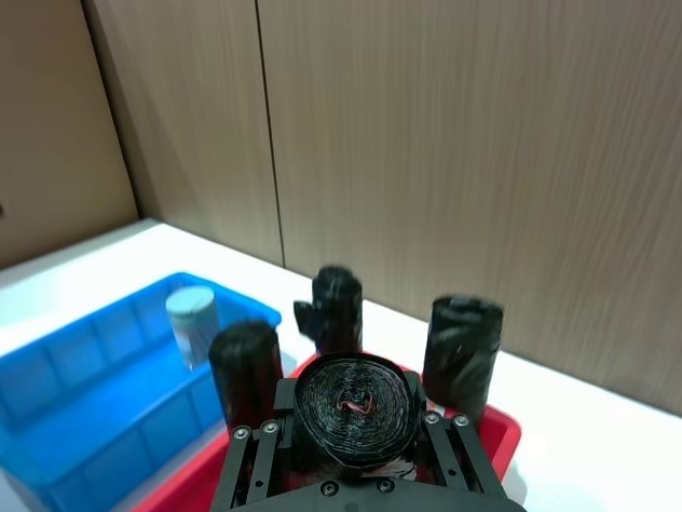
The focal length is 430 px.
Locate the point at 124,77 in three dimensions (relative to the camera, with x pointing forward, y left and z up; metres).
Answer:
(0.705, 0.362, 0.299)

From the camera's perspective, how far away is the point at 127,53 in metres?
0.674

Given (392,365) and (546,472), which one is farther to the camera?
(546,472)

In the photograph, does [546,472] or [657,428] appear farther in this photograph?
[657,428]

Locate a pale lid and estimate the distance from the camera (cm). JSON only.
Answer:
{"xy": [191, 298], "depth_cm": 43.9}

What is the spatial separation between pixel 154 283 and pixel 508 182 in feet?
1.308

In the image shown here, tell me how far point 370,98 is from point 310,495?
419mm

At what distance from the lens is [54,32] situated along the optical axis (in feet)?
2.162

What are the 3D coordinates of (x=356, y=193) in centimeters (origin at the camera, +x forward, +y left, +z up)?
(52.1, -1.9, 7.6)

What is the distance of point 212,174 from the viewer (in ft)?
2.215

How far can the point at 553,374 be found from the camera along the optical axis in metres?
0.450

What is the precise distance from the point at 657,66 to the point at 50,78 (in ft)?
2.603

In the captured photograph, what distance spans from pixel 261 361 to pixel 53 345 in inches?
11.33

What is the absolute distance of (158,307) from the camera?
0.497 meters

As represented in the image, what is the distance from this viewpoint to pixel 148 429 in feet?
1.089

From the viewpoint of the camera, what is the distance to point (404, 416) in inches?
5.35

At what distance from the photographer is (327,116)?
0.501 m

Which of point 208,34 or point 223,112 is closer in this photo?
point 208,34
